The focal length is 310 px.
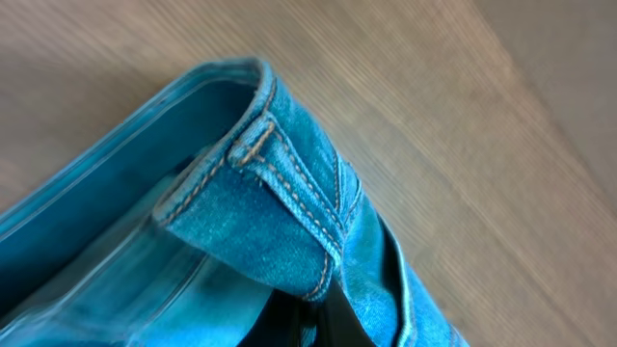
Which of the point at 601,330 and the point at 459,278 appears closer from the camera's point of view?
the point at 459,278

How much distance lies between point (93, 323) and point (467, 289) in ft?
0.982

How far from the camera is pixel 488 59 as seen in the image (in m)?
0.322

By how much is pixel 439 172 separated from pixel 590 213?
0.815 ft

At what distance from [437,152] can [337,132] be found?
10.4 centimetres

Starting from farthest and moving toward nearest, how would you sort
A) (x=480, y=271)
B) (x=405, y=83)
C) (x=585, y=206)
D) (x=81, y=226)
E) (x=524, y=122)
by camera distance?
(x=585, y=206), (x=524, y=122), (x=480, y=271), (x=405, y=83), (x=81, y=226)

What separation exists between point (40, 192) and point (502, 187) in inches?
15.03

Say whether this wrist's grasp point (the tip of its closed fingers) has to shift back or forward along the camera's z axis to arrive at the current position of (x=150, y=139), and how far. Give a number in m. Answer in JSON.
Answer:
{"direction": "forward", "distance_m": 0.090}

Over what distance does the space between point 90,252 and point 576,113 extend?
1.498ft

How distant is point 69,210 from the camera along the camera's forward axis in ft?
0.576

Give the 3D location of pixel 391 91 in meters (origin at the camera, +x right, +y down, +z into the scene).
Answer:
(0.072, -0.072, 0.272)

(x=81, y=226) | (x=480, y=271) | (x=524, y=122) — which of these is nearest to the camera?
(x=81, y=226)

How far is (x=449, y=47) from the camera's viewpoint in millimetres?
302

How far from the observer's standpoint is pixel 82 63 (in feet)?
0.610

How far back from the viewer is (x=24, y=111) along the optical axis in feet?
0.573

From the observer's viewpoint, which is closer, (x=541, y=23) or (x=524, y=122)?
(x=541, y=23)

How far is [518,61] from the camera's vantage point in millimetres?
332

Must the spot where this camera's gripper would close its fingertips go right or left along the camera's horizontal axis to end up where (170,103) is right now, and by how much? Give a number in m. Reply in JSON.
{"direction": "left", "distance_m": 0.082}

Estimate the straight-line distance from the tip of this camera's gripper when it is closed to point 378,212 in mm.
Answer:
175

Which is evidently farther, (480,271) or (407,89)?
(480,271)

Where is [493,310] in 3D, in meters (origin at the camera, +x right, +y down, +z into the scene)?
(0.184, 0.137, 0.310)

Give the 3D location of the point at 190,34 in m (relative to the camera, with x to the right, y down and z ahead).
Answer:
(-0.080, -0.095, 0.210)

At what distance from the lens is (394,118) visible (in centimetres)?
27.2

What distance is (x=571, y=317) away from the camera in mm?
358

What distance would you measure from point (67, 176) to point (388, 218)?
0.744ft

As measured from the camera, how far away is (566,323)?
0.354 m

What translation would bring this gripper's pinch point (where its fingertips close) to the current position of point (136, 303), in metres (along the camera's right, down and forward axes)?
(-0.098, 0.040, 0.083)
